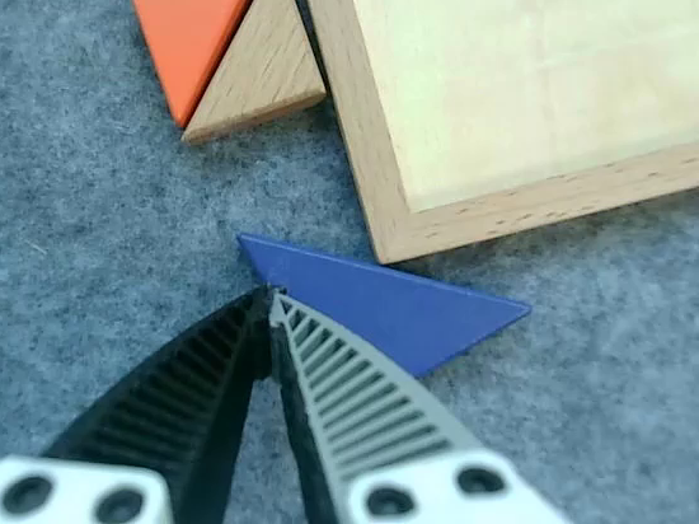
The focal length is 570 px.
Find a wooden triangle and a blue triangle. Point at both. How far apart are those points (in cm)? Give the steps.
Wooden triangle: pixel (264, 79), depth ≈ 12.7 cm
Blue triangle: pixel (421, 321), depth ≈ 12.0 cm
Difference in the image plane ≈ 6.2 cm
Depth difference = 12.7 - 12.0 = 0.7 cm
Distance = √(difference in the image plane² + depth difference²) = √(6.2² + 0.7²) = 6.2 cm
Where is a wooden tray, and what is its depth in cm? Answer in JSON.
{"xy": [511, 54], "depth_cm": 13.1}
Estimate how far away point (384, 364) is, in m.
0.099
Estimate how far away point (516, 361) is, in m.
0.128
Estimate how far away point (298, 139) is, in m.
0.134
